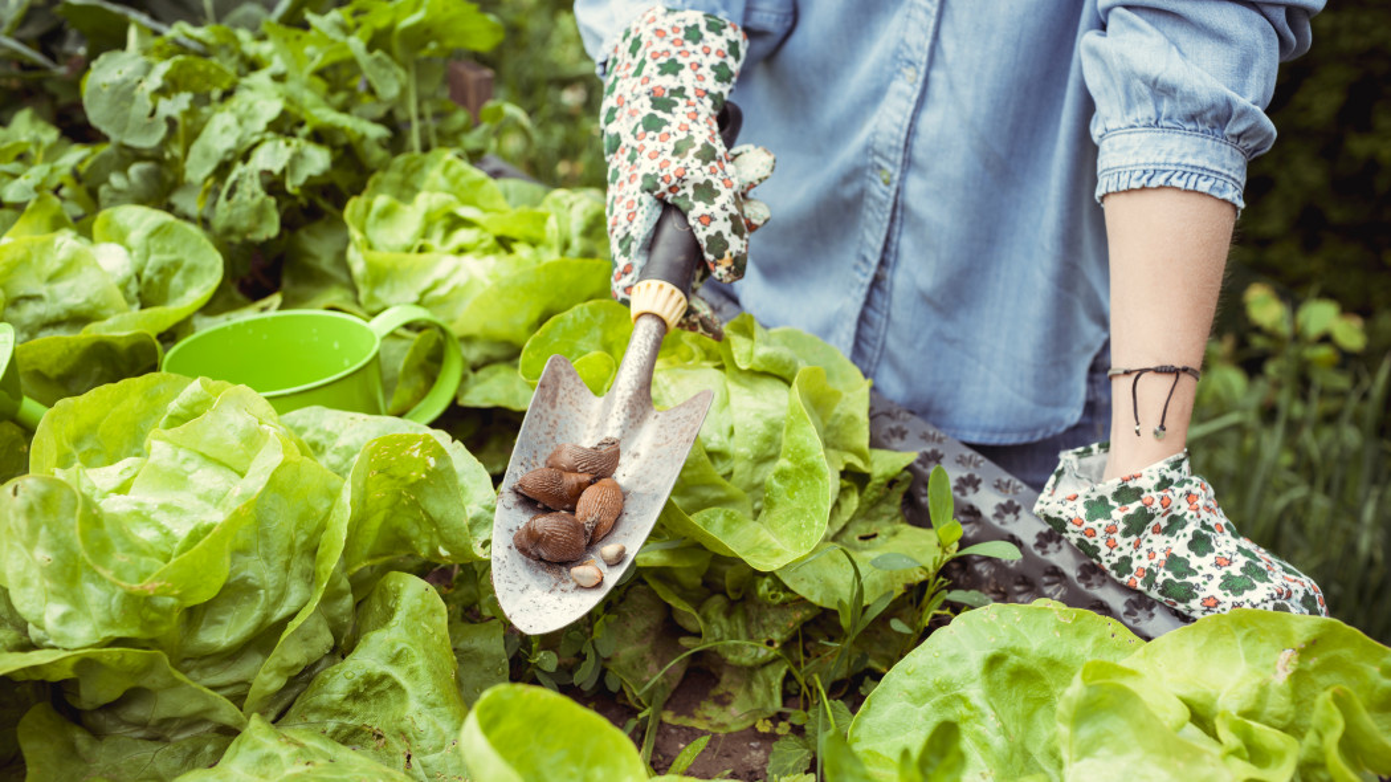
Measure the trowel handle at pixel (674, 249) to the braided bracelet at pixel (1167, 399), straight line.
279 millimeters
Measure the straight-line distance from the green lettuce leaf at pixel (988, 688) to the hand gripping trowel at pixel (602, 420).
247 millimeters
Which is the closer of the two, the hand gripping trowel at pixel (602, 420) or the green lettuce leaf at pixel (988, 688)?
The green lettuce leaf
How far does the gardening glove at pixel (1167, 538) sit from the point at (1161, 354)?
97 millimeters
What's the camera depth reading for the gardening glove at pixel (1167, 538)?
570 millimeters
